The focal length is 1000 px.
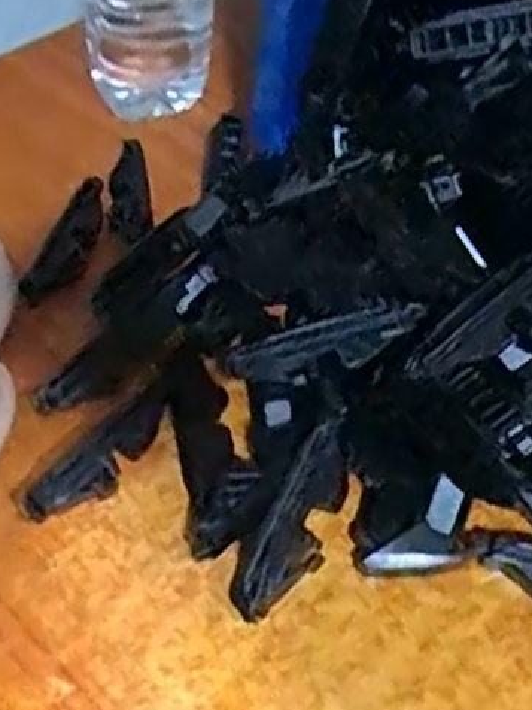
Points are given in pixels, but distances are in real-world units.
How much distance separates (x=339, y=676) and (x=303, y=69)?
274mm

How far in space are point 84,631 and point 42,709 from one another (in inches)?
1.14

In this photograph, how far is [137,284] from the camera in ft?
1.45

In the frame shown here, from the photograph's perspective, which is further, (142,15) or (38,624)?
(142,15)

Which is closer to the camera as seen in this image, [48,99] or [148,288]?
[148,288]

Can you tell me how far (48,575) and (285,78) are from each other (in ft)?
0.83

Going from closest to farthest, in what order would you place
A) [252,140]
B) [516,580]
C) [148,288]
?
1. [516,580]
2. [148,288]
3. [252,140]

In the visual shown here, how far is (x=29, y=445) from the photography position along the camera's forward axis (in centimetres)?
39.8

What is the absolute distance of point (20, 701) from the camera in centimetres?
33.8

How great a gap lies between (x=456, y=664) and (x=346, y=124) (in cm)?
23.1

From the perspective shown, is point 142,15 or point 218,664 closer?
point 218,664

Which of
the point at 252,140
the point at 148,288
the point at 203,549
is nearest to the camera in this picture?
the point at 203,549

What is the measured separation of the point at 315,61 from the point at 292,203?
3.14 inches

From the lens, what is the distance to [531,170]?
15.81 inches

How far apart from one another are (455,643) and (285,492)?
0.257 feet

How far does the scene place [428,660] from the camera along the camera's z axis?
364 mm

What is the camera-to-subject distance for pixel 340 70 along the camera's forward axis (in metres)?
0.47

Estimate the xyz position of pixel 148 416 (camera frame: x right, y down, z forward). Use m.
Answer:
(-0.048, 0.025, 0.411)

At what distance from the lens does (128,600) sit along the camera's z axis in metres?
0.37

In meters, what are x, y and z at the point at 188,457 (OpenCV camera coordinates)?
(-0.031, 0.040, 0.404)

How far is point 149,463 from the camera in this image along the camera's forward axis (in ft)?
1.31

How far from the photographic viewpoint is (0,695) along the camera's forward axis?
0.34 metres

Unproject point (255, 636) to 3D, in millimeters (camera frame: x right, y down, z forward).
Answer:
(-4, 97, 361)
